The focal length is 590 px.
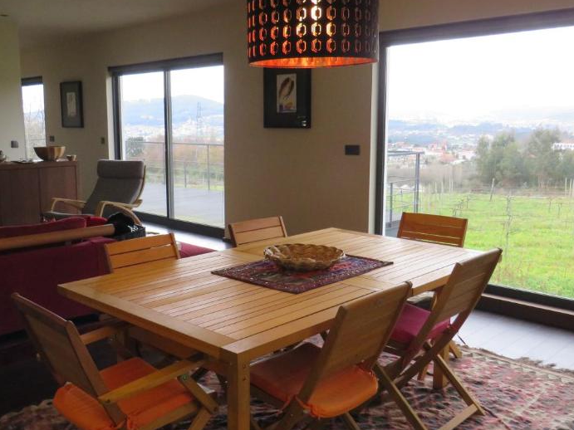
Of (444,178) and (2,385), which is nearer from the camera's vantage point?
(2,385)

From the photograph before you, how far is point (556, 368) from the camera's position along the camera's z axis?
3.44 m

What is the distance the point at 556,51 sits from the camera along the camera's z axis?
430 centimetres

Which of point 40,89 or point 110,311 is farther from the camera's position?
point 40,89

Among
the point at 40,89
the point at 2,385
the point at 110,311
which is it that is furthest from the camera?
the point at 40,89

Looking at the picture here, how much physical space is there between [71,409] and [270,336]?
0.71 m

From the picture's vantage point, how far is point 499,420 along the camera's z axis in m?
2.83

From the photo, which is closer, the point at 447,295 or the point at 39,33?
the point at 447,295

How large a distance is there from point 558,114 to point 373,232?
5.74ft

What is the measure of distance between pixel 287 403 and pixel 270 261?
3.01ft

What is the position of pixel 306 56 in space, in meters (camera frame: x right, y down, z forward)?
(0.07, -0.59, 2.21)

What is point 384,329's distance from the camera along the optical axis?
2.16 meters

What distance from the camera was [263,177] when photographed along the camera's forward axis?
6.23 metres

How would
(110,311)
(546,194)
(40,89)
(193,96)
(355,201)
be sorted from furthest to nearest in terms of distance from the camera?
(40,89), (193,96), (355,201), (546,194), (110,311)

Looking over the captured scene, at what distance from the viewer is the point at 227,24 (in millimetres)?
6312

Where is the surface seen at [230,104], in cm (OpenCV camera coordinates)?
(-62, -121, 645)

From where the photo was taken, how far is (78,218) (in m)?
3.62

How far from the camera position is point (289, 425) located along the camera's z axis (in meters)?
2.08

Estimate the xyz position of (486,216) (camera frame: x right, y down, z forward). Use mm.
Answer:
(1559, 10, 4768)

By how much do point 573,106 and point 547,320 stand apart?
149 centimetres

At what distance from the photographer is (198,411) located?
204 centimetres

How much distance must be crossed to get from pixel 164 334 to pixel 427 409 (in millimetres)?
1502

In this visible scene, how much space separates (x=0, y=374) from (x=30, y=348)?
0.23 metres
